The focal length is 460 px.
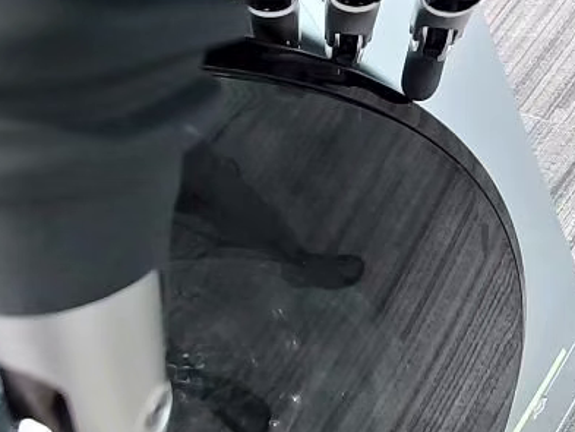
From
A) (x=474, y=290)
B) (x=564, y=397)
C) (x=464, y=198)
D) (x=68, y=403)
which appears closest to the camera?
(x=68, y=403)

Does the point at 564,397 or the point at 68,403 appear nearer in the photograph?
the point at 68,403

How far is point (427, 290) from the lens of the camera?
0.838 ft

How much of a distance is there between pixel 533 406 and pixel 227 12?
0.512m

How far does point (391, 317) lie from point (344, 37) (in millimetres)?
166

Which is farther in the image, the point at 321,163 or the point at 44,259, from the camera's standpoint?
the point at 321,163

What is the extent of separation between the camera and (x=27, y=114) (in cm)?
5.0

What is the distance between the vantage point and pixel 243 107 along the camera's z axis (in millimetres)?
152

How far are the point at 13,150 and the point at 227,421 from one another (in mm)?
208

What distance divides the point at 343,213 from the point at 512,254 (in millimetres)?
128

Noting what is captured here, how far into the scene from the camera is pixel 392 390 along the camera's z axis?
11.33 inches

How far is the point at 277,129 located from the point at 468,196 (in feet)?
0.367

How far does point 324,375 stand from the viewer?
251 mm

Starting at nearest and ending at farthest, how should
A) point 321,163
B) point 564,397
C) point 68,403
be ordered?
point 68,403 < point 321,163 < point 564,397

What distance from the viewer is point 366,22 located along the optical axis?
13.7cm

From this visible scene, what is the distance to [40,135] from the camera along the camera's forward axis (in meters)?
0.051

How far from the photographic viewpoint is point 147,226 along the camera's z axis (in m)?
0.067

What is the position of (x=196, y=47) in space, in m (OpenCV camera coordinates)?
(-0.012, -0.023, 0.062)

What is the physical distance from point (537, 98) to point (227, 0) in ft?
2.632

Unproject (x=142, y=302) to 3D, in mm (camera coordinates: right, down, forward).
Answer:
(-23, 14, 76)

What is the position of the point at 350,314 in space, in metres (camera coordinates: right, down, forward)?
(0.033, 0.052, 0.243)

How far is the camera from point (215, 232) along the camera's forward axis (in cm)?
18.6

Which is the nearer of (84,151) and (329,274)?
(84,151)
